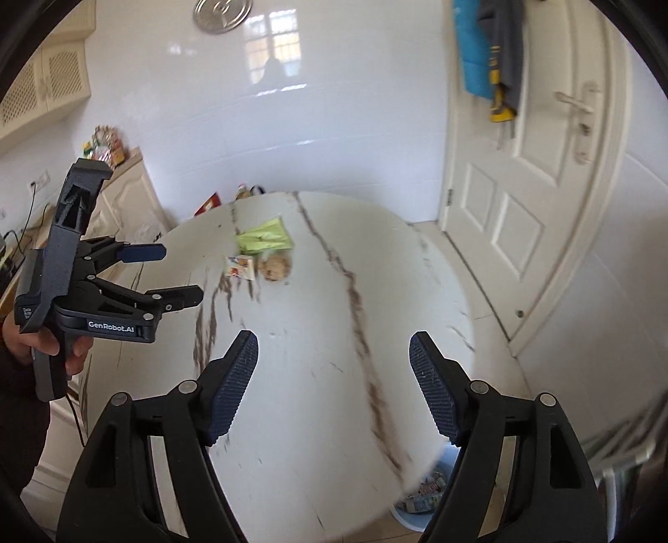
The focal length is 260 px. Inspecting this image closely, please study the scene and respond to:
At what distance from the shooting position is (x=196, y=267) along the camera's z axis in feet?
1.153

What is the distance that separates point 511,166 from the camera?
74.3 cm

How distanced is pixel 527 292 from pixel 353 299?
87.0 centimetres

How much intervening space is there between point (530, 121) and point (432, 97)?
63.4cm

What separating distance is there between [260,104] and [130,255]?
1.158m

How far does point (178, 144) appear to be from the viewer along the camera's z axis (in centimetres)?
109.6

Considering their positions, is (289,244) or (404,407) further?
(289,244)

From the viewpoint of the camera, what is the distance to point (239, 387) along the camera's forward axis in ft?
0.293

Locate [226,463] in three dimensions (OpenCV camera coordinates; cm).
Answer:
(-9.1, 16.5, 16.3)

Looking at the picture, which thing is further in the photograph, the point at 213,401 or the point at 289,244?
the point at 289,244

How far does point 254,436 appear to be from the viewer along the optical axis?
0.181 m

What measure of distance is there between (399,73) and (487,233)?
2.891 ft

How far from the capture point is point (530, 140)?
1.956 feet

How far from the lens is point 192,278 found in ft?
1.096

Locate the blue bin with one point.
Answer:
[421,498]

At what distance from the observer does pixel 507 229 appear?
2.826 feet

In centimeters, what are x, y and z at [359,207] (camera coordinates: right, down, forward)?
(4.5, -10.3, 41.5)

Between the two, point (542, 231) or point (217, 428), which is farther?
point (542, 231)
